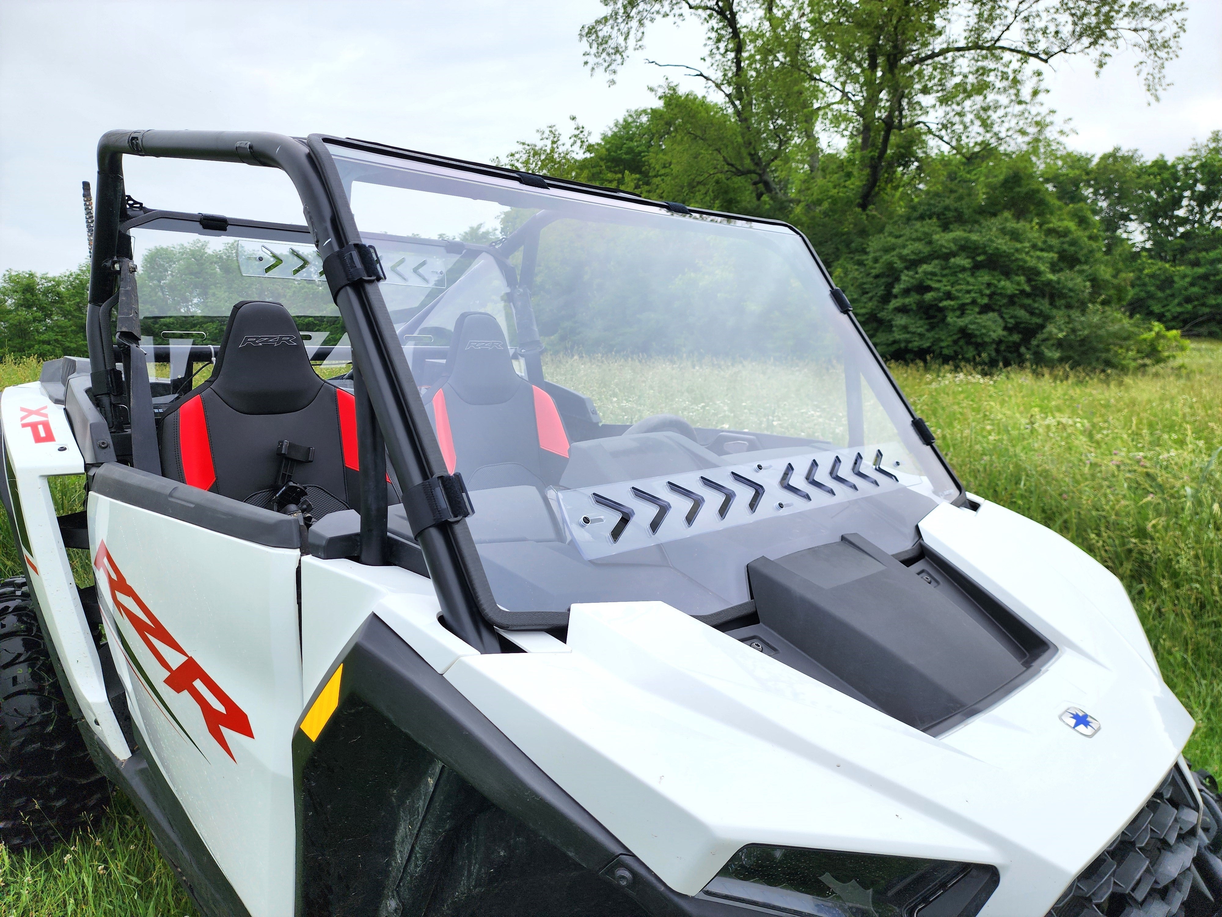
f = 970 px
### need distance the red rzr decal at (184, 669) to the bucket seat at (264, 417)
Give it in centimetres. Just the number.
104.8

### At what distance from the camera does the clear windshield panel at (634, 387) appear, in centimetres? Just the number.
182.7

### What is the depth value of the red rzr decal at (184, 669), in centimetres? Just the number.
162.0

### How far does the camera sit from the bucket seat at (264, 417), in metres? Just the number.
2.541

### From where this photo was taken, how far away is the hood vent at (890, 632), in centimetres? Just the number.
137.0

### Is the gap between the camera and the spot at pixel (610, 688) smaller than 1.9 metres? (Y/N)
Y

